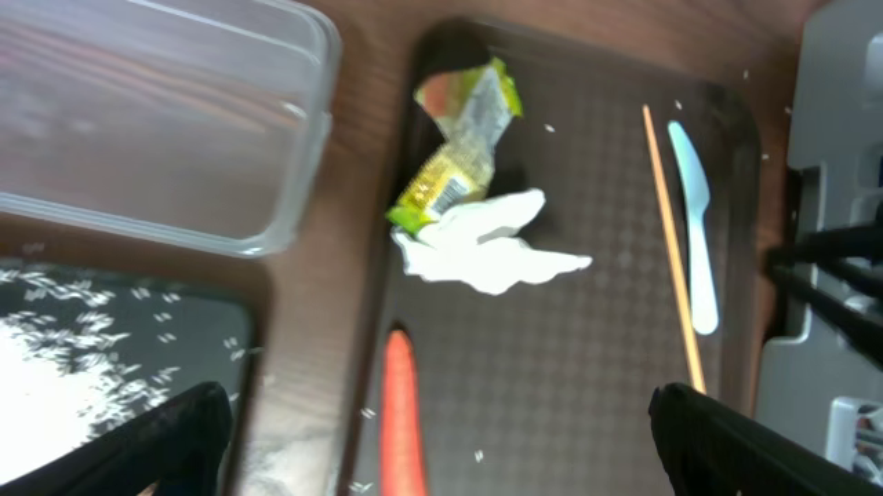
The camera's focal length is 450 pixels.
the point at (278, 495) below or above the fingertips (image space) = below
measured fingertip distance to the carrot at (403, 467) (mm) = 213
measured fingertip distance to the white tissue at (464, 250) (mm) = 204
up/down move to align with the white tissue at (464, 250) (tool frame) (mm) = 59 down
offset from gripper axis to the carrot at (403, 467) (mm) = 26 left; 174 down
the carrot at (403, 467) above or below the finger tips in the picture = below
